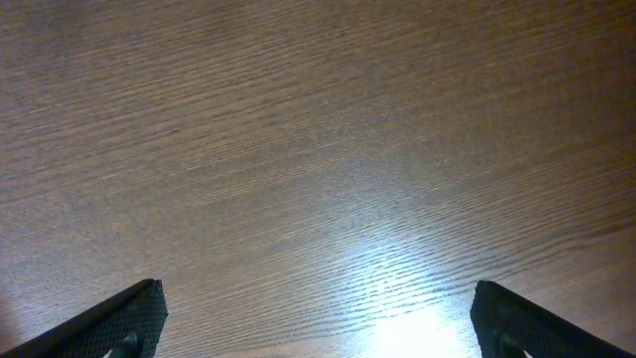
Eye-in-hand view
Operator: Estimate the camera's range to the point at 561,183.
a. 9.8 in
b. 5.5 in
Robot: a
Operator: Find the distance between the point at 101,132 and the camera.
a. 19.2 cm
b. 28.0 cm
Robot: a
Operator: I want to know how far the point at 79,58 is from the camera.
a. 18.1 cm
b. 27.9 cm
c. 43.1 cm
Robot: a
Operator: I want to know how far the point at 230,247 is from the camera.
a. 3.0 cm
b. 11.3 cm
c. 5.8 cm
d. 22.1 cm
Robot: d
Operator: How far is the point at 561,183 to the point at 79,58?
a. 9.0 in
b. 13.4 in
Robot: b
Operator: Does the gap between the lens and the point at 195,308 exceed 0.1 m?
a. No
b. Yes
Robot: b
